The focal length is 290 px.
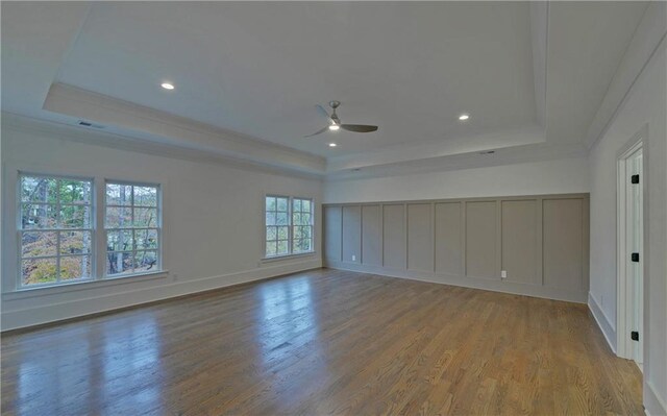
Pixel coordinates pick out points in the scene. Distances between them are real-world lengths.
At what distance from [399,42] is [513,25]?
87 cm

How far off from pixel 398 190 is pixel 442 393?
5188mm

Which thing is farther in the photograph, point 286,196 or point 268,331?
point 286,196

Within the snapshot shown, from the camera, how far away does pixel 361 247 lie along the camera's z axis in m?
7.66

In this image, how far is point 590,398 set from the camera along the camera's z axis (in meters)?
2.28

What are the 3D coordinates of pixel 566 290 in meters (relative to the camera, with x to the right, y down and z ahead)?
(3.99, 1.41, 5.01)

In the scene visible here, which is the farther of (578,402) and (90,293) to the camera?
(90,293)

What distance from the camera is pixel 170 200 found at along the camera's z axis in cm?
522

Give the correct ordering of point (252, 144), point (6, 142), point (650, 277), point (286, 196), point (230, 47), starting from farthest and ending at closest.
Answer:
point (286, 196), point (252, 144), point (6, 142), point (230, 47), point (650, 277)

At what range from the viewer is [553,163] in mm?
5250

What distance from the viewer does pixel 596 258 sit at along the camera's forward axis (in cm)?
413

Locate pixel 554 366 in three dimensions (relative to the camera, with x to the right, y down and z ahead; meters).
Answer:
(2.10, 1.50, 2.77)

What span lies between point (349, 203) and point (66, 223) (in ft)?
18.6

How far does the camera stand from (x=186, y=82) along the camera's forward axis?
3.31 m

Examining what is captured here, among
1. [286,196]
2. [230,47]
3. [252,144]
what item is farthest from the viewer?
[286,196]

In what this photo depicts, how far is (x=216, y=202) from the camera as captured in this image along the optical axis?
19.4ft

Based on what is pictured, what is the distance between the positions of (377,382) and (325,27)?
2.97m

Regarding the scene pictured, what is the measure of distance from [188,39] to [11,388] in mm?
3247

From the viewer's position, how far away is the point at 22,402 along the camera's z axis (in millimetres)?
2225

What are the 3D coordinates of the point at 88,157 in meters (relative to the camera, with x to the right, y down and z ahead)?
(-3.62, -0.74, 4.31)

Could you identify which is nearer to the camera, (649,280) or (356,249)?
(649,280)

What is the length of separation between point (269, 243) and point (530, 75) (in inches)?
228

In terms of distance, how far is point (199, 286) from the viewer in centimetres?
557
